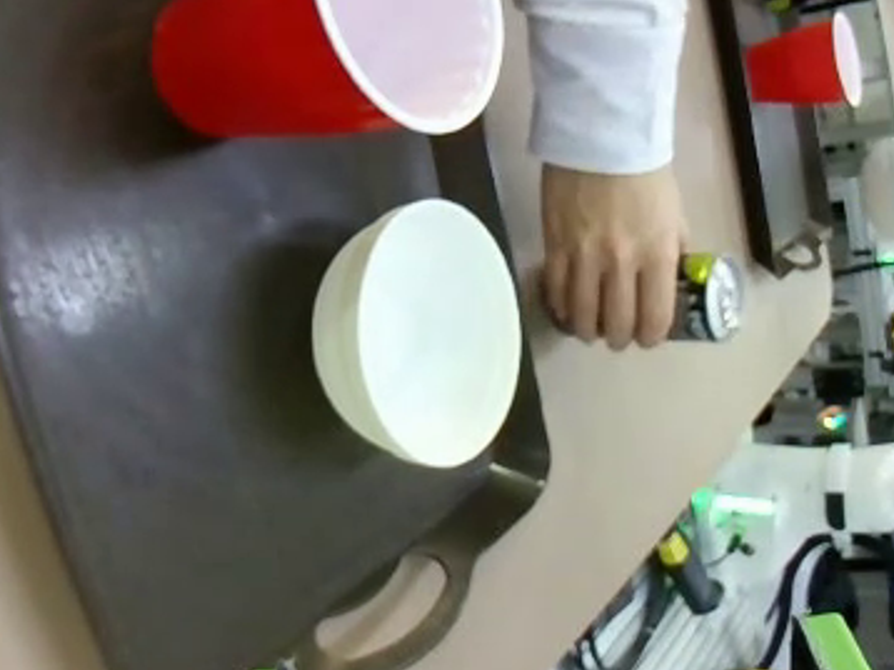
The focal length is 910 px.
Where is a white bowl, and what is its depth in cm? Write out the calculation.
Pixel: (418, 331)
Edge pixels: (417, 201), (417, 463)
Apparent size = 463 − 201 = 262 px
Real size ≈ 10.5 cm
Distance = focal length × real size / apparent size = 910 × 10.5 / 262 = 36.5 cm
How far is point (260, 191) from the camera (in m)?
0.365
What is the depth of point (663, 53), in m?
0.450
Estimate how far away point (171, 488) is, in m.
0.317
